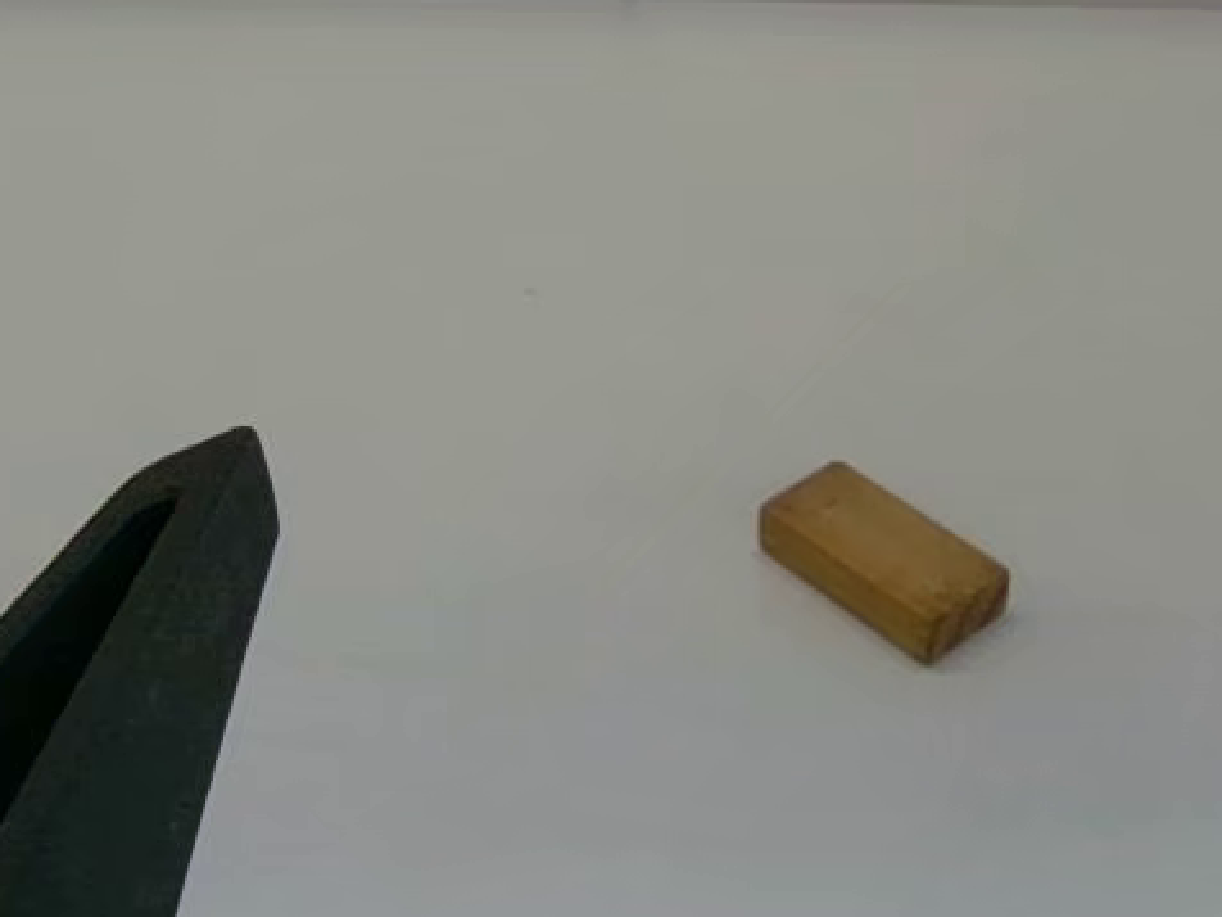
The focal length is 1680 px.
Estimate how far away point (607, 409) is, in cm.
47.0
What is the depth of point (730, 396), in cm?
47.5
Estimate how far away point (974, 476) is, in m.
0.452
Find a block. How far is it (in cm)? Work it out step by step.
Location: (858, 543)
Endpoints: (780, 493), (981, 626)
Size in pixels = √((981 − 780)² + (626 − 493)²) = 241 px
Physical size ≈ 6.0 cm
Depth = focal length × physical size ÷ size in pixels = 1680 × 6.0 ÷ 241 = 41.8 cm
